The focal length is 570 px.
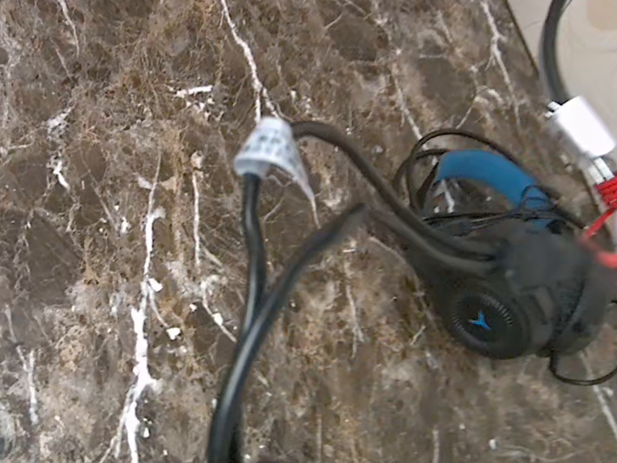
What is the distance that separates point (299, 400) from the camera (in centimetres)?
48.5

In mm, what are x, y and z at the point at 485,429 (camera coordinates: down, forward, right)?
(160, 551, 150)

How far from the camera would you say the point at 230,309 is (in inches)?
19.09

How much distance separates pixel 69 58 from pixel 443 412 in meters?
0.45

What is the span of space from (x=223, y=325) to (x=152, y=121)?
0.19m

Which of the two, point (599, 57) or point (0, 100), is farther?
point (599, 57)

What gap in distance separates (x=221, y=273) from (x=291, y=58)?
0.24 meters

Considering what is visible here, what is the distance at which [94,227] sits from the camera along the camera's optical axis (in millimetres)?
456

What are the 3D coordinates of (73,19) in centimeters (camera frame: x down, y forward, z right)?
(-19.3, 51.1, -22.9)

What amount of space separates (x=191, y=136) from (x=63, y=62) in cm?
13.5

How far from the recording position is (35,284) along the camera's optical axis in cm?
42.4

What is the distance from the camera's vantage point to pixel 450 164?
59.1cm

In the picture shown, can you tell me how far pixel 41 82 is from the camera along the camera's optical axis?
477 mm

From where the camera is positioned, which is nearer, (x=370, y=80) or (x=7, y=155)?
(x=7, y=155)

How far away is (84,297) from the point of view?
1.433ft

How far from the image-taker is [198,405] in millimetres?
448

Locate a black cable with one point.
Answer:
[251, 231]

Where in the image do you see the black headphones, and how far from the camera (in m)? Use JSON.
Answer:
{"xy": [511, 292], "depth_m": 0.496}
